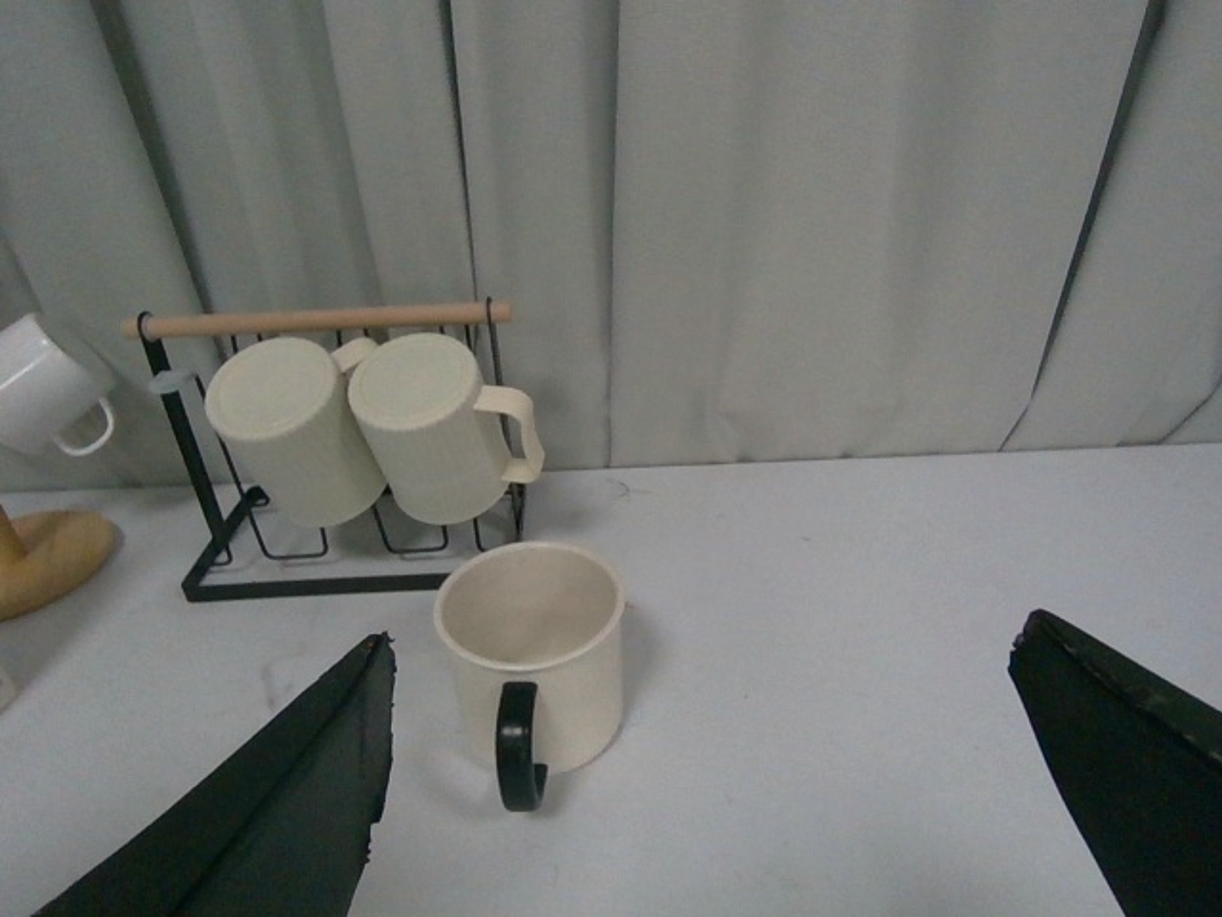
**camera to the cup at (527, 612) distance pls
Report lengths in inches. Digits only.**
17.3

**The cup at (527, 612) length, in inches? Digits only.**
4.6

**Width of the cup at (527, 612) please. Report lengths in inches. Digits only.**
3.2

